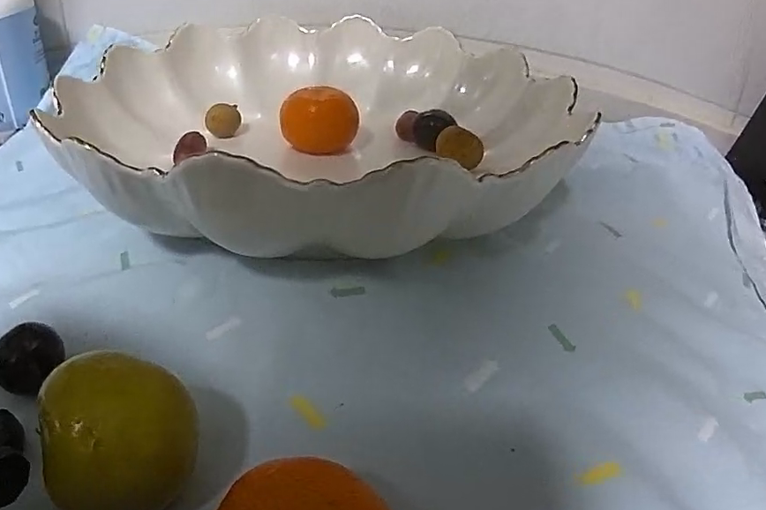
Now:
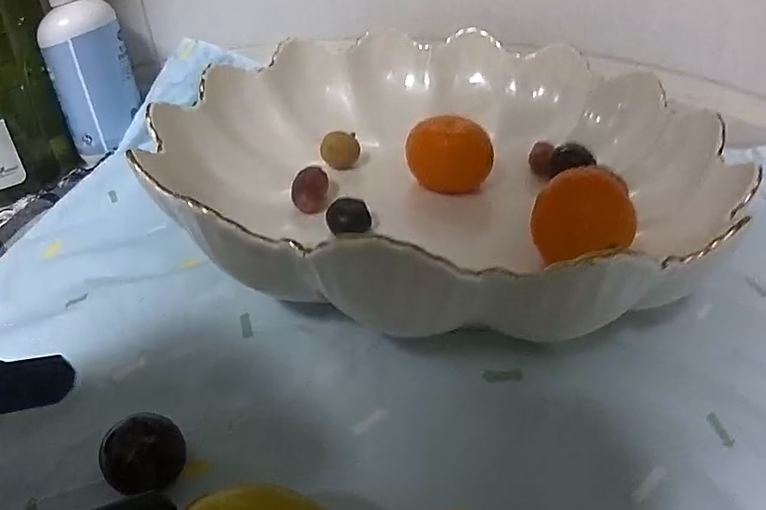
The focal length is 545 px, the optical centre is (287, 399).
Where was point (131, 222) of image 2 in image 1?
[33, 186]
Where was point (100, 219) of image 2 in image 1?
[6, 184]
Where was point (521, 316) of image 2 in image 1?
[350, 227]
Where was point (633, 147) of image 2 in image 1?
[493, 113]
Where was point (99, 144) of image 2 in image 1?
[10, 121]
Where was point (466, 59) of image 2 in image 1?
[347, 42]
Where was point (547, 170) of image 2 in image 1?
[411, 134]
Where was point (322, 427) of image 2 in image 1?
[182, 334]
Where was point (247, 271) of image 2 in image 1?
[125, 207]
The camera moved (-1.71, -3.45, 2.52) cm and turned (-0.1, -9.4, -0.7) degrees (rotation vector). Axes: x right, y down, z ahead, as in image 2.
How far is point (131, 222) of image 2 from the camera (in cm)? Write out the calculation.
Match in image 1: (33, 186)
Lens distortion: too large to triangulate
Depth by eye ≈ 29.3 cm
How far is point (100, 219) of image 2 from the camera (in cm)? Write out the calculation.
Match in image 1: (6, 184)
Lens distortion: too large to triangulate
Depth by eye ≈ 30.5 cm
